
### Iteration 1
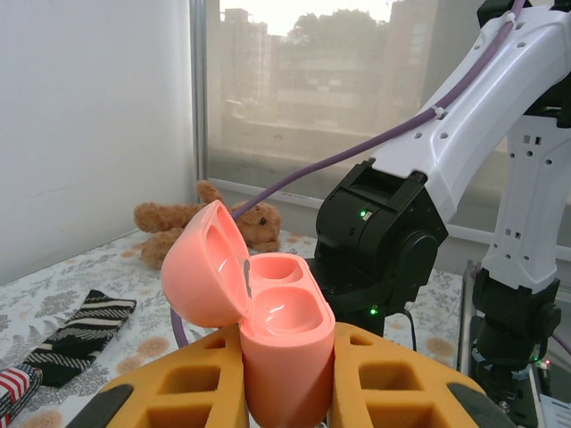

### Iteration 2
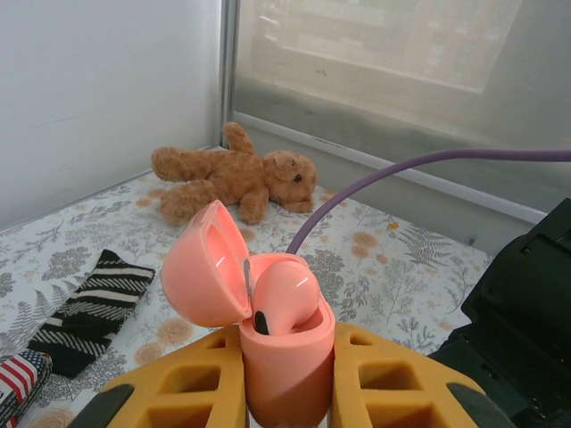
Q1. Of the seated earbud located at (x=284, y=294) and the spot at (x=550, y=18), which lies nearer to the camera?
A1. The seated earbud located at (x=284, y=294).

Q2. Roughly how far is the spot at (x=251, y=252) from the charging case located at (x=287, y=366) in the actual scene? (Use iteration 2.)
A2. 50 cm.

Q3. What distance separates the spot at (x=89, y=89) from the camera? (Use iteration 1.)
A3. 72 cm.

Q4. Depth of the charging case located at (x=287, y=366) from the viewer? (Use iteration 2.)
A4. 7 cm.

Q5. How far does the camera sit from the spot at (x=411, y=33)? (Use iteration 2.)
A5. 68 cm.

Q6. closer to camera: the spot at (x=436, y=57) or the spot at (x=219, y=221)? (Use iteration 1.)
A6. The spot at (x=219, y=221).

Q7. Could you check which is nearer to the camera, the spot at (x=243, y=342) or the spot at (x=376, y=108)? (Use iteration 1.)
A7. The spot at (x=243, y=342).

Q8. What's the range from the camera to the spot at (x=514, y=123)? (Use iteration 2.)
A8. 66 cm.

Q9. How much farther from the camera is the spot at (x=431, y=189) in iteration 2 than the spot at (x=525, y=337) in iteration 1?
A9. 36 cm.

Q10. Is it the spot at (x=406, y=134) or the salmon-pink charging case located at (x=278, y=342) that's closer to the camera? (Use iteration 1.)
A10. The salmon-pink charging case located at (x=278, y=342).

